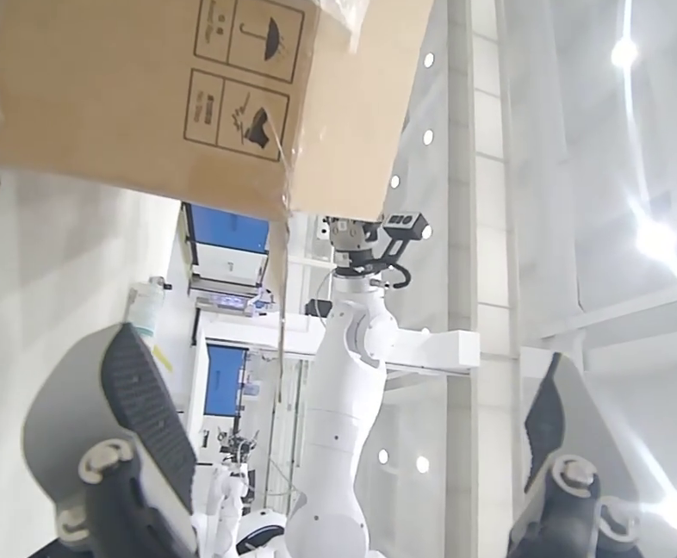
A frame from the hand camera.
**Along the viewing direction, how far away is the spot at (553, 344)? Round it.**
It's about 657 centimeters away.

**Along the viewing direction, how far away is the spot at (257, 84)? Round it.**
It's about 22 centimeters away.

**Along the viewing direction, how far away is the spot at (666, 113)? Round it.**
It's about 525 centimeters away.

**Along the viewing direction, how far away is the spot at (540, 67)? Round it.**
It's about 748 centimeters away.

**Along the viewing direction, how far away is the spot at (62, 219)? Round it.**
It's about 33 centimeters away.

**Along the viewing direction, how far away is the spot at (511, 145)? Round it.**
It's about 799 centimeters away.

